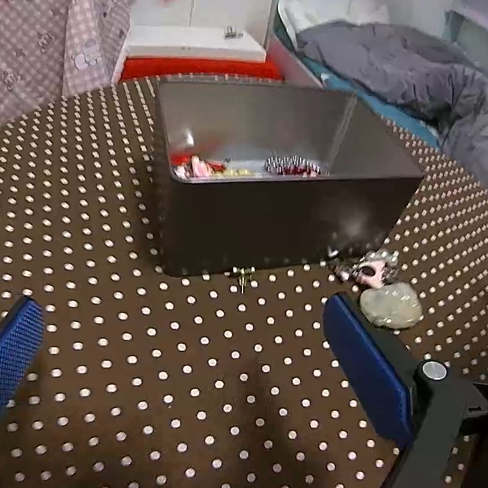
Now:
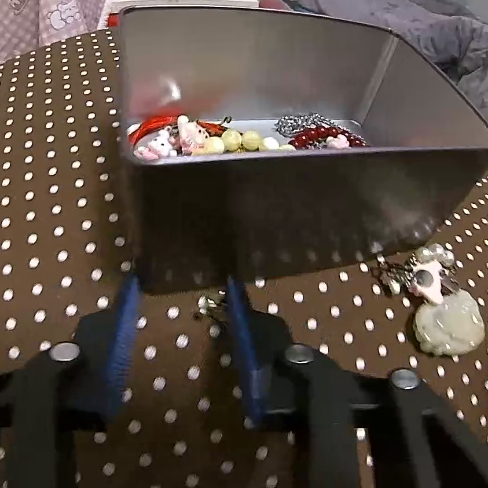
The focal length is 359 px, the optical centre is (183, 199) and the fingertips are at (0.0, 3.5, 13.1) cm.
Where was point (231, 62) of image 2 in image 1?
[232, 119]
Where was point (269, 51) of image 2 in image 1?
[261, 111]
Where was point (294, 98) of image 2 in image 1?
[278, 145]
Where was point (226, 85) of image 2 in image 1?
[227, 135]
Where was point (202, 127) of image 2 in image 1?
[209, 165]
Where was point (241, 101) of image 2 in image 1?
[238, 147]
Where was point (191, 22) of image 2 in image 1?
[209, 91]
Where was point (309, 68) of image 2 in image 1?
[290, 124]
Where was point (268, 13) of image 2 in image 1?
[263, 85]
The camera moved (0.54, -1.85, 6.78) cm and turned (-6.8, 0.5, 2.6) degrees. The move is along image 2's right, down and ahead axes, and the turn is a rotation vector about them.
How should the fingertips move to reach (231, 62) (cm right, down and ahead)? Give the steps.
Match in image 1: (232, 119)
Lens distortion: small
Corrected for the turn = (232, 119) rotated by (6.8, -0.5, -2.6) degrees = (226, 71)
Parallax in y = 71 - 62 = 9 px, too small to triangulate
Depth by eye ≈ 15.7 cm
Right of the camera ≈ 2.2 cm
Down from the camera ≈ -6.4 cm
From the fingertips = (right, down, depth) - fingertips = (2.2, -6.4, 15.7) - (0.0, 3.5, 13.1) = (2.2, -9.9, 2.6) cm
Would closing now pinch that exact spot? no
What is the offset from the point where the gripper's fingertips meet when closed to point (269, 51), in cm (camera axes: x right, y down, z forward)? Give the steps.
Match in image 1: (261, 111)
Lens distortion: too large to triangulate
Depth by eye ≈ 15.5 cm
Right of the camera ≈ 4.0 cm
Down from the camera ≈ -7.0 cm
From the fingertips = (right, down, depth) - fingertips = (4.0, -7.0, 15.5) - (0.0, 3.5, 13.1) = (4.0, -10.5, 2.4) cm
Would closing now pinch that exact spot? no
